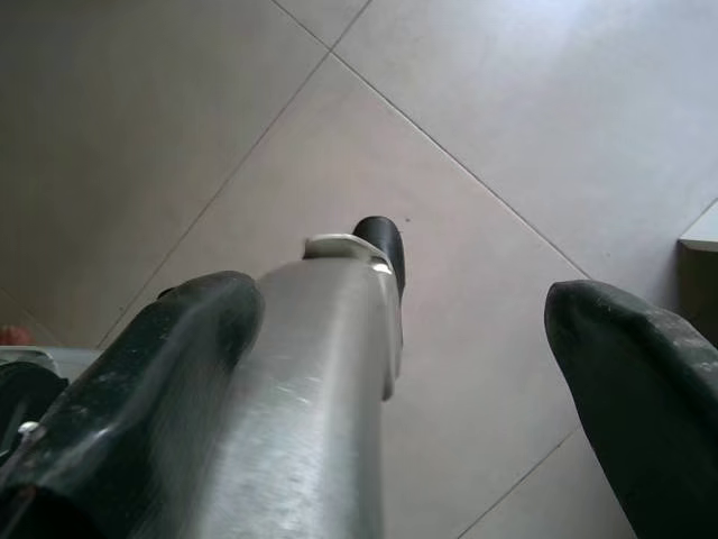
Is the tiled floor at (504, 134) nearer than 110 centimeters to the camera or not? Yes
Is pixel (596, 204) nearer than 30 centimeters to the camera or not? No
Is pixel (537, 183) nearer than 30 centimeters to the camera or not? No
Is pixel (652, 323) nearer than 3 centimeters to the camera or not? No
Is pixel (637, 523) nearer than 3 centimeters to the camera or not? No
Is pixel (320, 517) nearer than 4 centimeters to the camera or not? No
